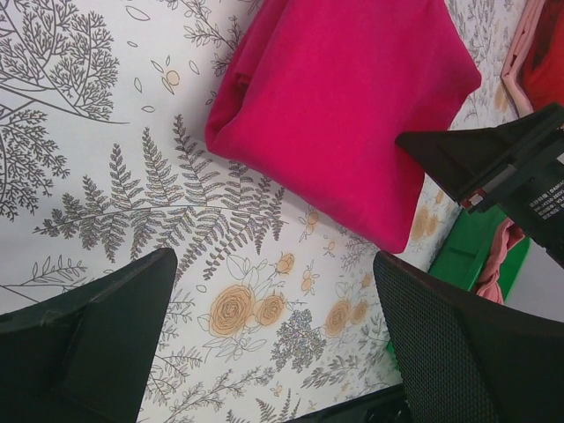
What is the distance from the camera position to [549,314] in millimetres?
648

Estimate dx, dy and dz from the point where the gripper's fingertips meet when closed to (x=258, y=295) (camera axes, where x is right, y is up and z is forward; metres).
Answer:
(-0.011, -0.044, 0.117)

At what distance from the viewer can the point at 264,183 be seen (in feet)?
0.80

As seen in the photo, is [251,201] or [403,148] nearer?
[251,201]

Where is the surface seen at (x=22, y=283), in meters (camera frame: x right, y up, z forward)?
(-0.116, -0.031, 0.157)

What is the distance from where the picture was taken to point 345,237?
1.073 ft

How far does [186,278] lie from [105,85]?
0.12 metres

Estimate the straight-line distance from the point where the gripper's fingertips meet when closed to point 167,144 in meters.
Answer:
0.09

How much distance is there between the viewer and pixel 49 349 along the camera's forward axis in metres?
0.07

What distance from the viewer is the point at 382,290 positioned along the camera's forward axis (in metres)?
0.14

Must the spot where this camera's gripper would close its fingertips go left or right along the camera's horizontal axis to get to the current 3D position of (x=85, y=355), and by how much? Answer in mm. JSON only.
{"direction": "left", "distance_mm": 43}

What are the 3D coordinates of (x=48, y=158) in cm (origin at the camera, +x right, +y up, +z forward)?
(-10.1, 2.5, 15.2)

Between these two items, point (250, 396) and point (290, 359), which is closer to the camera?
point (250, 396)

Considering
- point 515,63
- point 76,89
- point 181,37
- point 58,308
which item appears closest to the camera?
point 58,308

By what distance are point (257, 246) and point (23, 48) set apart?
171 millimetres

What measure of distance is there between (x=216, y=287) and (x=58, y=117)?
0.450ft

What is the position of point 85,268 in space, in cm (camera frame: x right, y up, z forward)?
(-9.6, -2.7, 17.4)

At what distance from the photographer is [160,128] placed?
0.18m

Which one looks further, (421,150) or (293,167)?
(421,150)

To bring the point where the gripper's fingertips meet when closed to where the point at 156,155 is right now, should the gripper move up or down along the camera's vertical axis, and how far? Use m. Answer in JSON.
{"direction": "up", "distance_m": 0.050}

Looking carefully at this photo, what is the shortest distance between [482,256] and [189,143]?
427mm

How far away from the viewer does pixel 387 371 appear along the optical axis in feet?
1.59

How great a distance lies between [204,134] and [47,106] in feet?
0.26

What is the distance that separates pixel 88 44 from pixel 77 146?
46mm

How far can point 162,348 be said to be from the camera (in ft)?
0.71

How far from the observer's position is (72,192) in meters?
0.16

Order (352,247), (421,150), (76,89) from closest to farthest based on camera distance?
1. (76,89)
2. (421,150)
3. (352,247)
